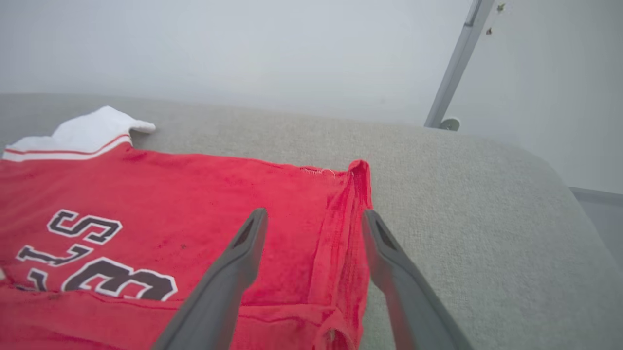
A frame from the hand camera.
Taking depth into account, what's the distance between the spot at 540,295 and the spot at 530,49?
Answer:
Roughly 438 mm in a straight line.
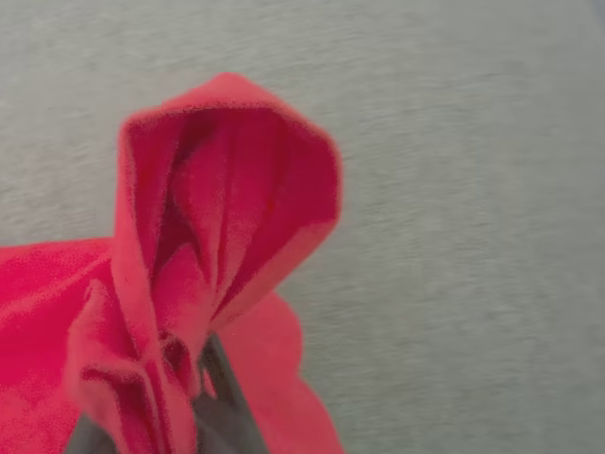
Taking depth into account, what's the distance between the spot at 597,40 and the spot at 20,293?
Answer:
Roughly 257 mm in a straight line.
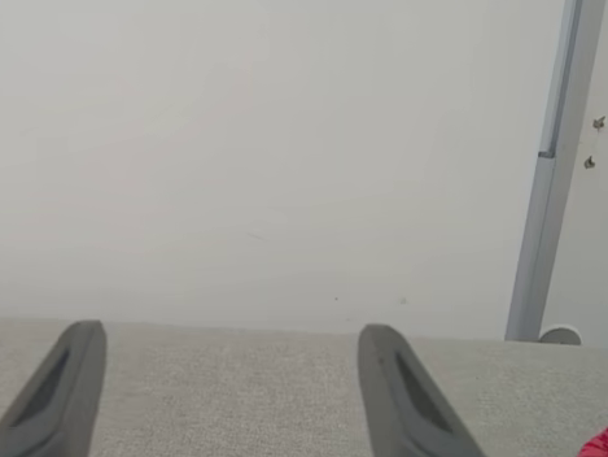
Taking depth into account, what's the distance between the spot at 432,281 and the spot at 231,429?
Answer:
Roughly 348 mm in a straight line.
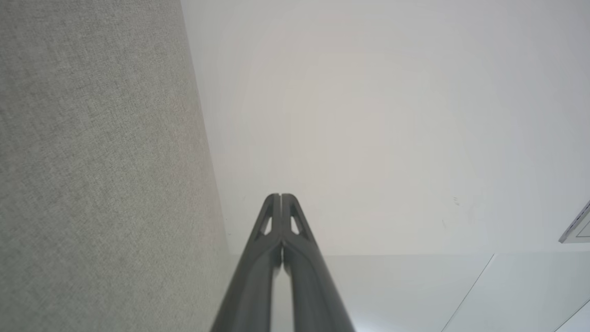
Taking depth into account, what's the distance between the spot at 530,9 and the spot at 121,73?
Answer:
Roughly 623 mm in a straight line.
